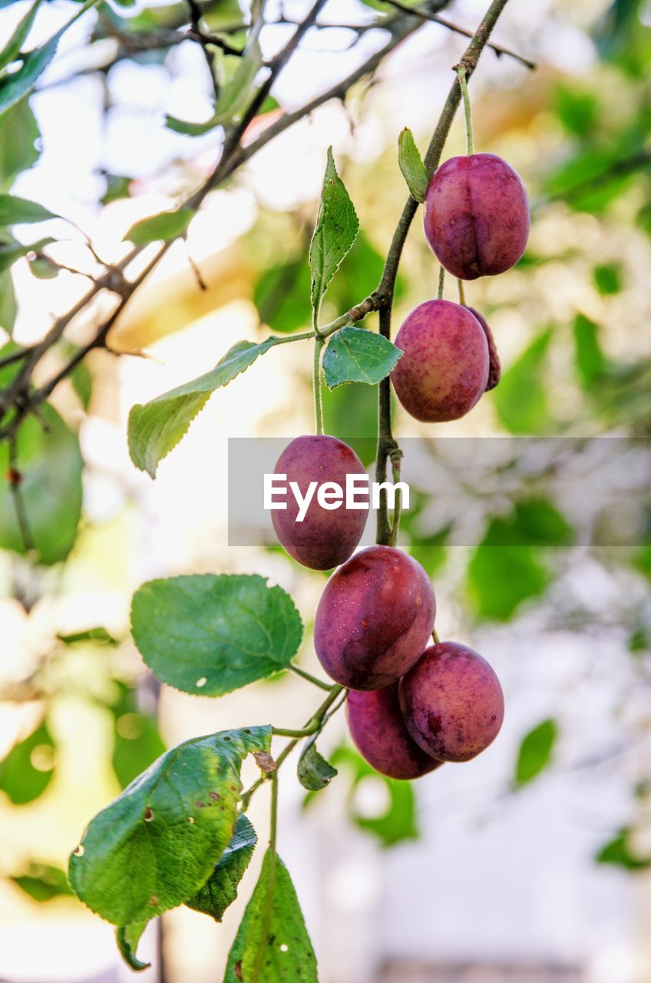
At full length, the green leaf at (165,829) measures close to 7.2 cm.
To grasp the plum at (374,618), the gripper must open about 3.5 cm.
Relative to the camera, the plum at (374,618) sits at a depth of 45.0 cm.
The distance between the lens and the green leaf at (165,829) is 42.9 cm.
